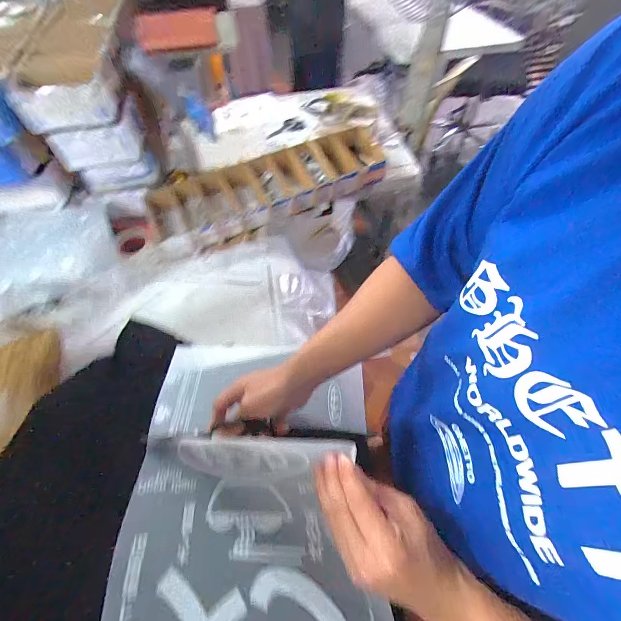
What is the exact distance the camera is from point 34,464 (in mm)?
527

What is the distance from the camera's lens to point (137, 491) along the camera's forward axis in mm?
410

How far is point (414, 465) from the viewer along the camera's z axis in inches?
15.55

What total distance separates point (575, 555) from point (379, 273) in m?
0.28

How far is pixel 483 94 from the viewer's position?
2220 mm

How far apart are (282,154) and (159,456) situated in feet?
2.55

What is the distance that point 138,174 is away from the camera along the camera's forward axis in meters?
0.78

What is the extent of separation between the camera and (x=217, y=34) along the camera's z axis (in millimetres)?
1462

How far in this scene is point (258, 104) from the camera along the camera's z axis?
1.32m

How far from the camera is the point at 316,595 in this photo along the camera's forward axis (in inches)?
13.82

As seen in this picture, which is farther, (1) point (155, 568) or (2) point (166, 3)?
(2) point (166, 3)

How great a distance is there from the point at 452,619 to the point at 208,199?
0.88 m

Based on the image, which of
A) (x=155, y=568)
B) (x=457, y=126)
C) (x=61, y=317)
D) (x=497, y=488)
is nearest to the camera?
(x=497, y=488)

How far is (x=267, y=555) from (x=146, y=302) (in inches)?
22.21

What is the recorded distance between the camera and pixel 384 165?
3.022ft

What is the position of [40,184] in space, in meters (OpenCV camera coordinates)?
(-0.598, -0.278, 0.705)

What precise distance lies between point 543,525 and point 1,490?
0.71m

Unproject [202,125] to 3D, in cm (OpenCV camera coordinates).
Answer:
(-30.3, -52.2, 89.8)

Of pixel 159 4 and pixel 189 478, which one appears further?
pixel 159 4

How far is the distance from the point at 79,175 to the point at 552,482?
3.170ft

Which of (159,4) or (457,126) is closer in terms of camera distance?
(159,4)

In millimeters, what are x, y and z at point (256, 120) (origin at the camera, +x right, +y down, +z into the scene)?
(-236, -838, 1402)

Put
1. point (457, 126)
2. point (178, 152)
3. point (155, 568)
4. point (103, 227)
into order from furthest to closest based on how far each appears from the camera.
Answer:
point (457, 126), point (178, 152), point (103, 227), point (155, 568)
